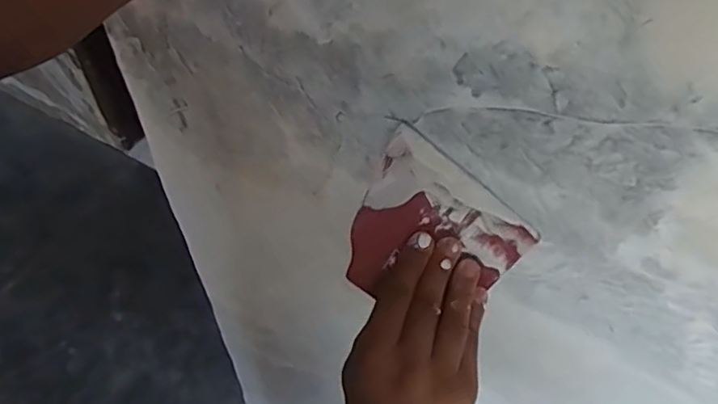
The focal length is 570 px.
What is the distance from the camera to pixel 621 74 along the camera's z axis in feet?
0.912

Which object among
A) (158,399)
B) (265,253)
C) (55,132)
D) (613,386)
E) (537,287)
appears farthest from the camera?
(55,132)

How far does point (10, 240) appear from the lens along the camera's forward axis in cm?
159.2

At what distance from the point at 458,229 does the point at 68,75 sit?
1.670 metres

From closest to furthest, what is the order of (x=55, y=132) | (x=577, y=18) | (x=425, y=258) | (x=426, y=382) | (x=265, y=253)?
1. (x=577, y=18)
2. (x=426, y=382)
3. (x=425, y=258)
4. (x=265, y=253)
5. (x=55, y=132)

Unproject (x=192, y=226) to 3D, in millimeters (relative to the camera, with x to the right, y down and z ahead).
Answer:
(-219, 32, 746)

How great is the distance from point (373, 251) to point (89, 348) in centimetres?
144.7

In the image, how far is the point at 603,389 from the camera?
51.8 centimetres

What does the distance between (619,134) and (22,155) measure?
6.498 feet

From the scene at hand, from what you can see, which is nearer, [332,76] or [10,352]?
[332,76]

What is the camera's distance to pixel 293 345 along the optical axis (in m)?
0.994

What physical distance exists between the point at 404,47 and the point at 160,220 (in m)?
1.415

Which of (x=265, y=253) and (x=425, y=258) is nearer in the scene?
(x=425, y=258)

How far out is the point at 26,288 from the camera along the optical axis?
155.1 centimetres

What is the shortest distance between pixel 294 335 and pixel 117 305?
85.7cm

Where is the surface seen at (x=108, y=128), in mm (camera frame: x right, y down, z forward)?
(-805, -238, 1830)

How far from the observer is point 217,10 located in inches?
15.74

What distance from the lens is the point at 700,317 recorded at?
1.244ft

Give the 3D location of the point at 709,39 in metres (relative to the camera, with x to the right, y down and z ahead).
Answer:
(0.151, -0.070, 0.245)

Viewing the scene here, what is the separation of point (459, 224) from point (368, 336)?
0.100 m

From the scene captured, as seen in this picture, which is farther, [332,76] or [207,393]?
[207,393]

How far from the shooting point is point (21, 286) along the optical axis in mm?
1550

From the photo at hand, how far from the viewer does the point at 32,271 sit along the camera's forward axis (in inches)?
61.52
